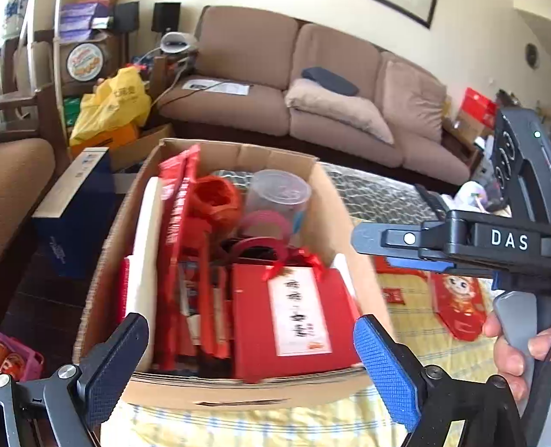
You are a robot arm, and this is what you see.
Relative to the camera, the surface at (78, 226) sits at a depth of 638 mm.
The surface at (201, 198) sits 387 mm from the camera.
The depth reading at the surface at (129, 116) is 861 mm.
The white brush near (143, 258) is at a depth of 195 mm.
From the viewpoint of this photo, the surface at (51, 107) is 512 mm away.
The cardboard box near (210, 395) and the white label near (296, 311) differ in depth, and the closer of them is the cardboard box.
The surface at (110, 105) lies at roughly 793 mm from the camera.
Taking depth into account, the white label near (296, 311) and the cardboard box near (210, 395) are 114 mm apart.
